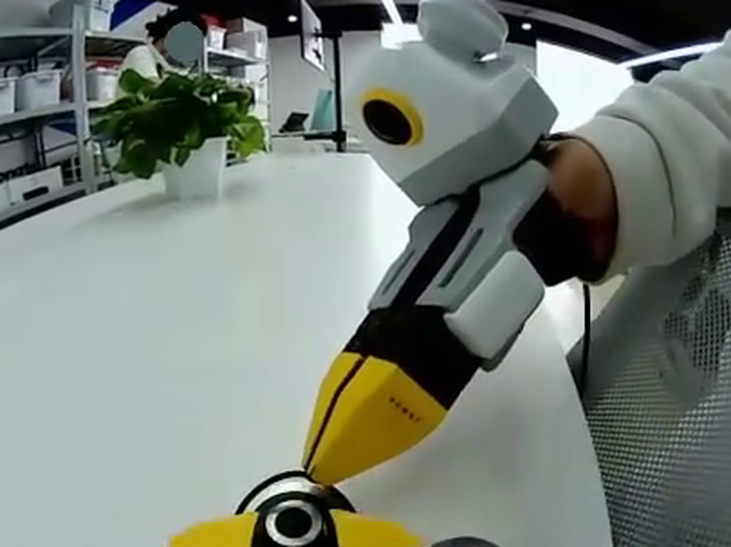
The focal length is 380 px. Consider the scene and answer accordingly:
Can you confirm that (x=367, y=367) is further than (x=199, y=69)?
No

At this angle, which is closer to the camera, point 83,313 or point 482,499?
point 482,499

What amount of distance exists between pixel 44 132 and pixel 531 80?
306.5 cm

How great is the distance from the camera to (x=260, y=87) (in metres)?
4.272

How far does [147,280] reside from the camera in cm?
34.3

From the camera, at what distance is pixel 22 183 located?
5.321 ft

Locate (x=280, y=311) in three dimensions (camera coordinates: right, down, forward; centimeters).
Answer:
(-6.6, 2.9, 29.2)

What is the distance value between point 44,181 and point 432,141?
8.849 ft

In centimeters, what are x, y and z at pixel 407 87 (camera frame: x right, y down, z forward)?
(1.8, -7.1, 13.3)

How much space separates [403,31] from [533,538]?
19.766ft

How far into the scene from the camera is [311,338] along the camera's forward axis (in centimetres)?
25.7

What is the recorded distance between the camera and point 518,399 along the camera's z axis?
0.209 m

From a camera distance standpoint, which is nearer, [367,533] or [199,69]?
[367,533]

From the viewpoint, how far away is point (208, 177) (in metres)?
0.734

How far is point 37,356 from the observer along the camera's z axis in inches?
8.19

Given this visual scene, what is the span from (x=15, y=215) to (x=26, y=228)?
64.94 inches

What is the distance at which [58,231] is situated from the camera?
1.878 feet

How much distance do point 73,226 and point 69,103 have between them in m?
1.855

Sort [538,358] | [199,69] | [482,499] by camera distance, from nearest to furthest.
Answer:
[482,499], [538,358], [199,69]

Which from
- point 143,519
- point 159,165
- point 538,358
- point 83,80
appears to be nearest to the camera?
point 143,519

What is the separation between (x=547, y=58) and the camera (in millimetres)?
4478

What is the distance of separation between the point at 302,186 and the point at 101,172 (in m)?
2.093

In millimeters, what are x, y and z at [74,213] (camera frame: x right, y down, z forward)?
(-697, -183, 734)
